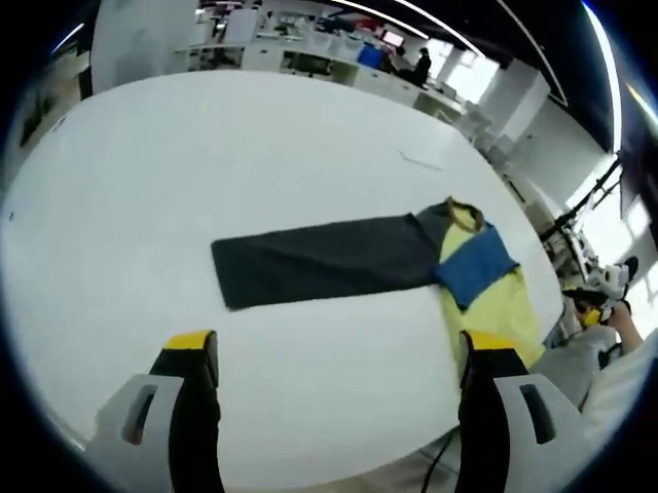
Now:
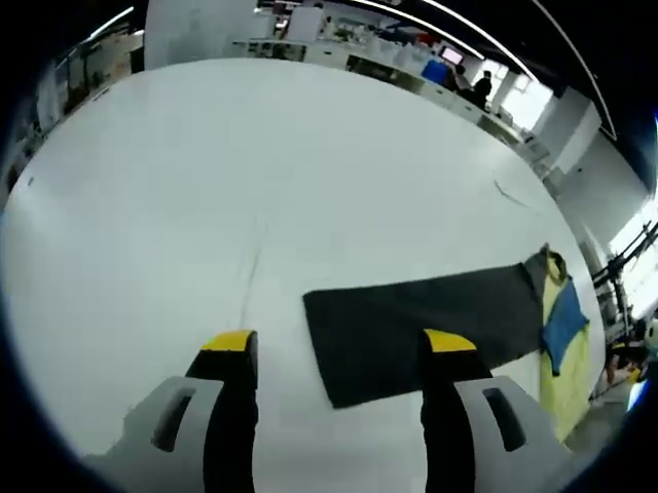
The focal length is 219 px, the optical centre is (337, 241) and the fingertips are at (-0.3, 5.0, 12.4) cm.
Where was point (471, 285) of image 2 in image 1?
[353, 231]
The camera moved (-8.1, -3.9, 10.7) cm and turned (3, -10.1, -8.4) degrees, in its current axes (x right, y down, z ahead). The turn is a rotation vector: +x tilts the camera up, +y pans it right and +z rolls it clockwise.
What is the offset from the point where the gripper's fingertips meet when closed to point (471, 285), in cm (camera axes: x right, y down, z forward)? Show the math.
Same point in image 1: (353, 231)
Lens distortion: too large to triangulate
Estimated depth ≈ 20.2 cm
Right of the camera ≈ 14.6 cm
Down from the camera ≈ 4.7 cm
Offset = (right, down, depth) − fingertips = (14.6, 4.7, 20.2) − (-0.3, 5.0, 12.4) = (14.9, -0.3, 7.8) cm
Between the fingers? no
